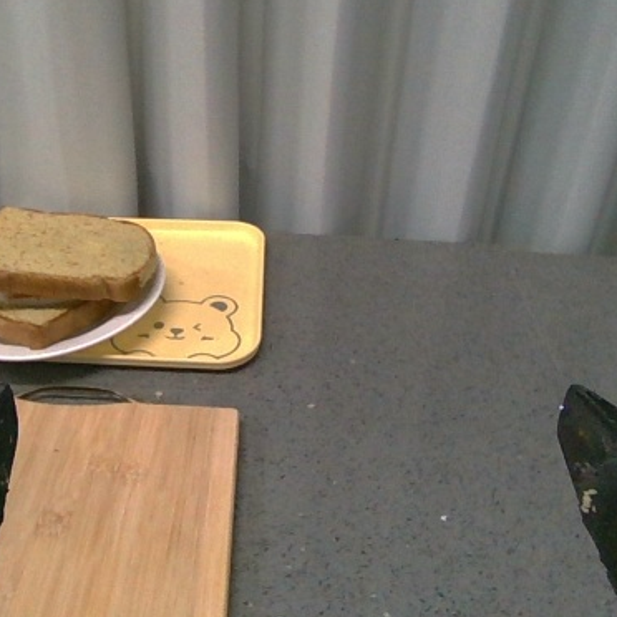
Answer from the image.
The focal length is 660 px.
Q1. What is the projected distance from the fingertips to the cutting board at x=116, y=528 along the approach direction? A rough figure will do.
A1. Looks like 17 centimetres.

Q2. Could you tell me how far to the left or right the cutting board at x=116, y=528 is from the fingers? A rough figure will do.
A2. 7 centimetres left, more or less.

